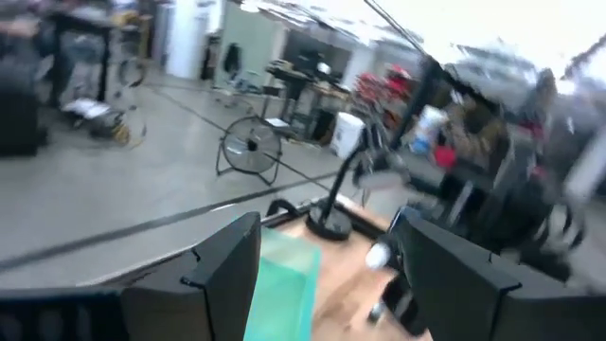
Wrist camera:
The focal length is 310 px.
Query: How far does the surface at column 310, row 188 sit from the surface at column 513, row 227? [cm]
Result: 290.9 centimeters
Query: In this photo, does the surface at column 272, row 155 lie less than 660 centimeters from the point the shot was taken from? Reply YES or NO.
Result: YES
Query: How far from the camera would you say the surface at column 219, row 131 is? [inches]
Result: 156.9 inches
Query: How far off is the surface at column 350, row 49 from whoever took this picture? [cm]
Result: 421.6 centimeters
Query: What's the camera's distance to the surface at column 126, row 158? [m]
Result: 2.671 meters
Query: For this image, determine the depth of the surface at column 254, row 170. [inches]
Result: 115.1 inches
